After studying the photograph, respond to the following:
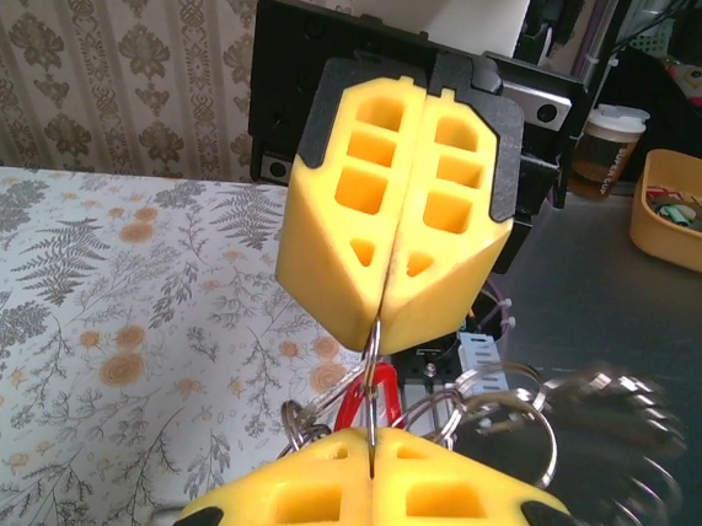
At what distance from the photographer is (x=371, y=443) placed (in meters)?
0.081

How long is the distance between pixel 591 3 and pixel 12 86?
2.687 feet

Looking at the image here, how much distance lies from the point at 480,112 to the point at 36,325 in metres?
0.532

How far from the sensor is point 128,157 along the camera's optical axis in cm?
77.8

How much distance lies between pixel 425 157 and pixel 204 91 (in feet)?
2.219

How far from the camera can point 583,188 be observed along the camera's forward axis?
78.0cm

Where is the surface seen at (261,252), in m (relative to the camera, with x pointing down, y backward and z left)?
(-0.013, -0.616, 0.114)

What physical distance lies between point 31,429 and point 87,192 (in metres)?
0.373

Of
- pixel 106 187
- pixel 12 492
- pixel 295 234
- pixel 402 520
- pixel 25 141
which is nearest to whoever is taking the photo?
pixel 402 520

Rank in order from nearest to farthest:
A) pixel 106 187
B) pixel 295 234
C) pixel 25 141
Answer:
1. pixel 295 234
2. pixel 106 187
3. pixel 25 141

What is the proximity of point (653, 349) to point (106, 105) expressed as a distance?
80.9 centimetres

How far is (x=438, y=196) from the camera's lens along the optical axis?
10.6 centimetres

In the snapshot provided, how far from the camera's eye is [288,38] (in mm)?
138

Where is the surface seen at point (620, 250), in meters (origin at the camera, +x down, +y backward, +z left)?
(-0.019, -0.682, -0.391)

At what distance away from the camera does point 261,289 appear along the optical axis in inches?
22.27

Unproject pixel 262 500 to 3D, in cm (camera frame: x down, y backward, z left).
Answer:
(3.4, -6.7, 1.2)

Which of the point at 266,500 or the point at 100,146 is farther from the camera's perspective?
the point at 100,146

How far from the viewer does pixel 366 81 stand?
119 mm

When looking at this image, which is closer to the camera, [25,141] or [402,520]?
[402,520]

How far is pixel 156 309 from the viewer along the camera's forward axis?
0.529m

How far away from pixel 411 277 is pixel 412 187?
0.066ft

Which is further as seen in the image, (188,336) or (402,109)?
(188,336)

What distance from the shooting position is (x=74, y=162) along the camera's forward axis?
2.573ft
